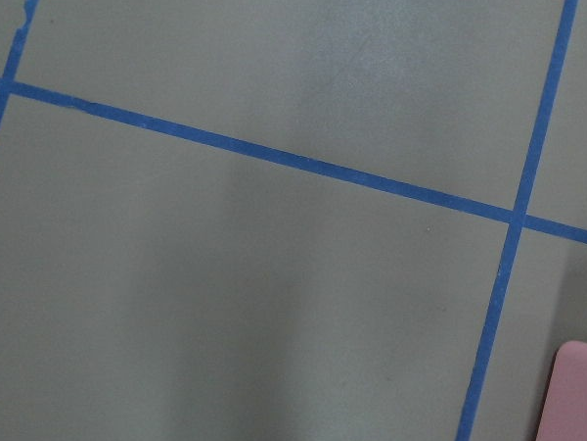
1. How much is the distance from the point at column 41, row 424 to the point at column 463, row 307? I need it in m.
about 0.321 meters
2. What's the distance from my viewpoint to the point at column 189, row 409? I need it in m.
about 0.331 meters
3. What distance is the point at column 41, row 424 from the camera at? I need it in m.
about 0.333 meters
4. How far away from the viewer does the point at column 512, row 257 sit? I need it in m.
about 0.328 meters
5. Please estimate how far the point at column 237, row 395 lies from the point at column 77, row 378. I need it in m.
about 0.118 meters
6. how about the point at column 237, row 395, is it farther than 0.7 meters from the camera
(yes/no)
no
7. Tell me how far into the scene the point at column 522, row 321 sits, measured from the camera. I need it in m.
about 0.325 meters
